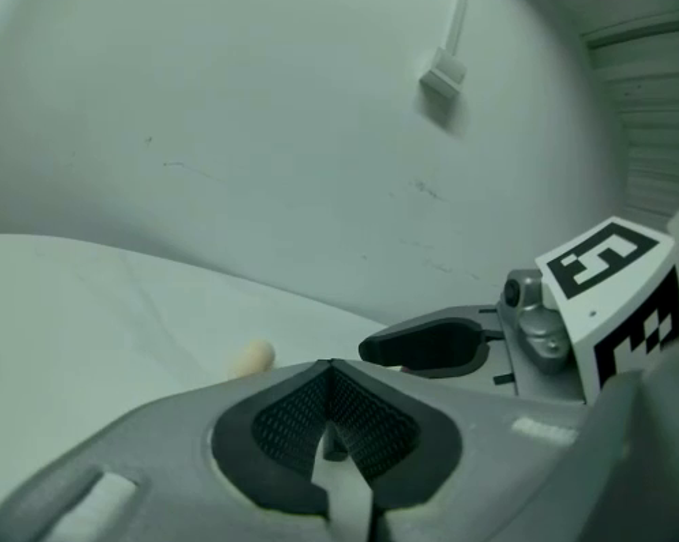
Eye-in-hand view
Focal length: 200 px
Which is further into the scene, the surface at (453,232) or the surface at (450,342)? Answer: surface at (453,232)
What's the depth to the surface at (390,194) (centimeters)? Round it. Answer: 41
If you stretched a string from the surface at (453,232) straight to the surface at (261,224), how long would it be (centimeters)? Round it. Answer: 45
